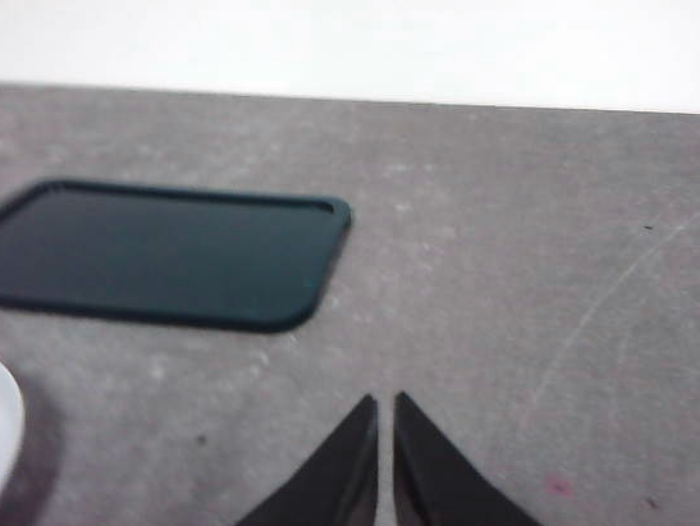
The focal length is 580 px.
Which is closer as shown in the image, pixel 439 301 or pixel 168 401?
pixel 168 401

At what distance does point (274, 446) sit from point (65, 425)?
3.95 inches

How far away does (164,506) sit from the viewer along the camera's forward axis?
0.785 ft

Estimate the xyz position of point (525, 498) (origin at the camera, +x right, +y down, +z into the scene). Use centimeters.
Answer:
(7.2, 9.7, 23.4)

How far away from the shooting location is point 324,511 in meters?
0.078

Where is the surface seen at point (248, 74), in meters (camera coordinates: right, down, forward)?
(-0.119, -0.223, 0.699)

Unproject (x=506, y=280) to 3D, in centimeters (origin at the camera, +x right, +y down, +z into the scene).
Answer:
(10.1, 1.2, 36.7)

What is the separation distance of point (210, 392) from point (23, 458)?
83mm

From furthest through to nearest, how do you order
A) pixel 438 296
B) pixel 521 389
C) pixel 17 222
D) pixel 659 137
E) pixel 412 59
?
pixel 412 59, pixel 659 137, pixel 17 222, pixel 438 296, pixel 521 389

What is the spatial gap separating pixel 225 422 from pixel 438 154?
357mm

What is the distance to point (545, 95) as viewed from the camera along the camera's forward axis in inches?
25.37

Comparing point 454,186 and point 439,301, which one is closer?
point 439,301

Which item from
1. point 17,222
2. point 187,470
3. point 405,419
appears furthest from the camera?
point 17,222

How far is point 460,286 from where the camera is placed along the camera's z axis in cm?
36.5

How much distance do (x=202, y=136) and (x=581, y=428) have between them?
1.547 feet

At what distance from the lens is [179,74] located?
716mm

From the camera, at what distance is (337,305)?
35.1 cm

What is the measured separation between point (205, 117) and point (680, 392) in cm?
54.2

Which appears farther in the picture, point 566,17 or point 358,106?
point 358,106

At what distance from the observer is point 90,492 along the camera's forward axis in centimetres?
24.7

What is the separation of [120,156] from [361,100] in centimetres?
27.9

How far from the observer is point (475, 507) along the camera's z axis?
7.7cm

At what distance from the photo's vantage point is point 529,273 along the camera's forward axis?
375 mm
